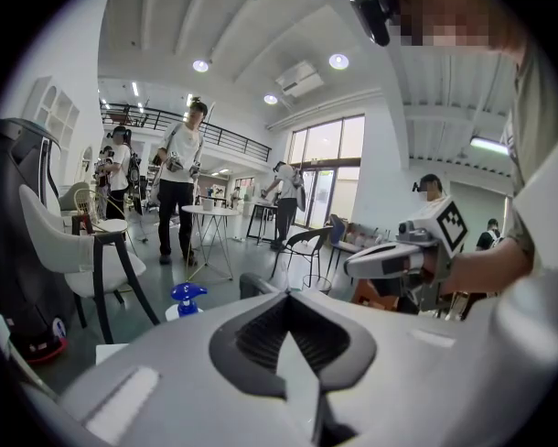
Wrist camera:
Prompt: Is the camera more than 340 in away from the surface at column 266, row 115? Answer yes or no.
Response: no

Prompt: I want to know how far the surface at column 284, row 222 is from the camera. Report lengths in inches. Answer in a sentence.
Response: From the lens, the surface at column 284, row 222 is about 90.0 in away.

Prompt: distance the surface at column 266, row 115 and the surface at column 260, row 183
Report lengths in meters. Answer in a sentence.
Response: A string stretched from the surface at column 266, row 115 to the surface at column 260, row 183 would measure 3.223 m.

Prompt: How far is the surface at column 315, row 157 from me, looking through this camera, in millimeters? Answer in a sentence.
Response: The camera sees the surface at column 315, row 157 at a depth of 4900 mm.

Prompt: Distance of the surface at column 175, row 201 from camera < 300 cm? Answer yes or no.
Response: yes

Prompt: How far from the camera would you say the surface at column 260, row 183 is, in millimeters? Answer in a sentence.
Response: The camera sees the surface at column 260, row 183 at a depth of 6378 mm.

